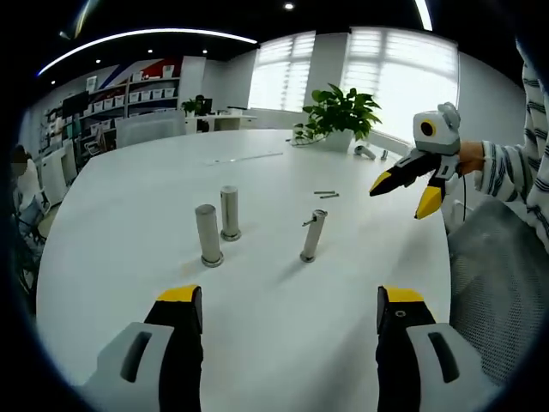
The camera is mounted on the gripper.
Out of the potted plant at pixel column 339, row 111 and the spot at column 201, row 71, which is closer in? potted plant at pixel column 339, row 111
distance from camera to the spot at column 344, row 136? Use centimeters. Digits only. 84.5
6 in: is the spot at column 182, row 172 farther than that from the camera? Yes.
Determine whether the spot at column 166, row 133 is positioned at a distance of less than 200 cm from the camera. Yes.
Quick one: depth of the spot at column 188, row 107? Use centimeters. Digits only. 250.8
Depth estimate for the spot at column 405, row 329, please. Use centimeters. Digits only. 5.7
